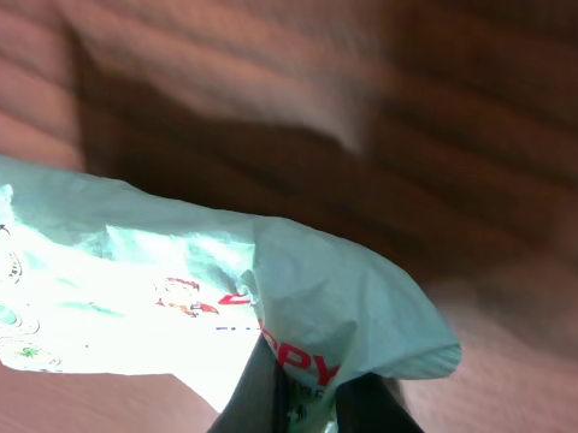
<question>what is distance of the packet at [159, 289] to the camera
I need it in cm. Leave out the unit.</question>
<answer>7.5</answer>
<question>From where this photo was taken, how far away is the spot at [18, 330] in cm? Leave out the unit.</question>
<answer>8.7</answer>
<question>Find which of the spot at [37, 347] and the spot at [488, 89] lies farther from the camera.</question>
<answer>spot at [37, 347]</answer>
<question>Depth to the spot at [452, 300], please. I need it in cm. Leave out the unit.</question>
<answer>8.9</answer>
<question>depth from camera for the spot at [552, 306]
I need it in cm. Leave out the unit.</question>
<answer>8.3</answer>
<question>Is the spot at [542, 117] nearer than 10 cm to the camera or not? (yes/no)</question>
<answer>yes</answer>
